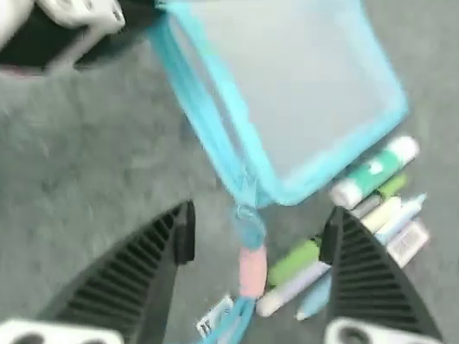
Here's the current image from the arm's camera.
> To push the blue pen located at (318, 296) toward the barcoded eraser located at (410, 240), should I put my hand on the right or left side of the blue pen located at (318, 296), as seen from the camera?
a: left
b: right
a
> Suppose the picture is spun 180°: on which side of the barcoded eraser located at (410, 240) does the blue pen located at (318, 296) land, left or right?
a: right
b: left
a
